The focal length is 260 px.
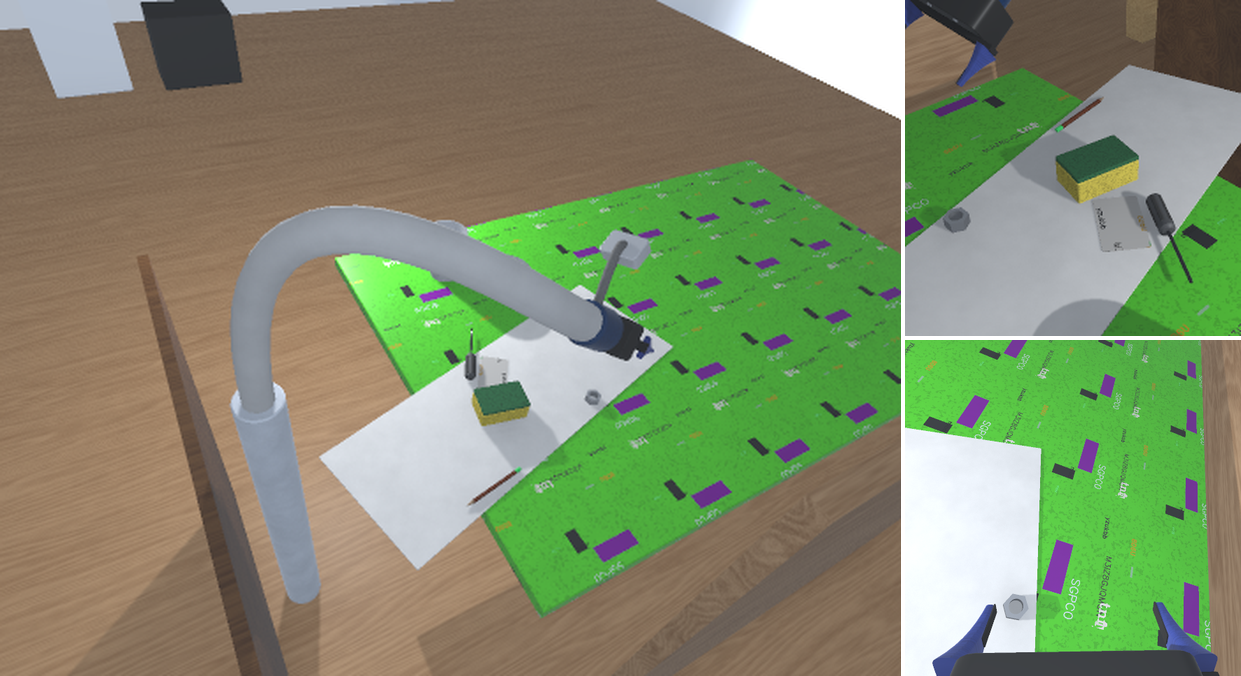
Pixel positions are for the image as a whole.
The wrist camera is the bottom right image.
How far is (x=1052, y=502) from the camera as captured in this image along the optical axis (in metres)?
0.39

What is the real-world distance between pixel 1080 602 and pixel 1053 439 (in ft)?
0.88

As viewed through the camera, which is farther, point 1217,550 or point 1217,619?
point 1217,550

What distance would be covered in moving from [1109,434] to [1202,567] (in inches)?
11.06

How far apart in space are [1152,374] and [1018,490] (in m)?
0.46

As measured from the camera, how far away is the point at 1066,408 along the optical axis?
1.617 feet

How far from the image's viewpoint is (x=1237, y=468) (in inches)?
23.53

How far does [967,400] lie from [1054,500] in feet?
0.74

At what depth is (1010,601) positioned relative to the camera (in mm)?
303

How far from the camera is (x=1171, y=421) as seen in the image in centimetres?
56.1

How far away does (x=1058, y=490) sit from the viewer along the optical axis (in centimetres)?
40.6

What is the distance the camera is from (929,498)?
0.34 m

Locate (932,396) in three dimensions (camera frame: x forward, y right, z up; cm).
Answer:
(42.3, -22.6, 18.0)

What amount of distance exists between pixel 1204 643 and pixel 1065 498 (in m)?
0.28

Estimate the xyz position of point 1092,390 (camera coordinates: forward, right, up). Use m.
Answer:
(0.536, 0.039, 0.241)

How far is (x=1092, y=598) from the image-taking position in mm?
345

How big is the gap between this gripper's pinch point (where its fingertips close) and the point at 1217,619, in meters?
0.49

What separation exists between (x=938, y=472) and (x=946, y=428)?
8.4cm

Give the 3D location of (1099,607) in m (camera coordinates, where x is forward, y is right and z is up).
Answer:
(0.343, 0.034, -0.130)

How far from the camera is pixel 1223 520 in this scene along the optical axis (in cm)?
58.6

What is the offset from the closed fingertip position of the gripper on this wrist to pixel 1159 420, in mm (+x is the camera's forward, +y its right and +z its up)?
(406, 182, 239)

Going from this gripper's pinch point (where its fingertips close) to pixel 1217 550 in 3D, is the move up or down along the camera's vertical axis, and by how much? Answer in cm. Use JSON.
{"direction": "down", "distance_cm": 3.9}
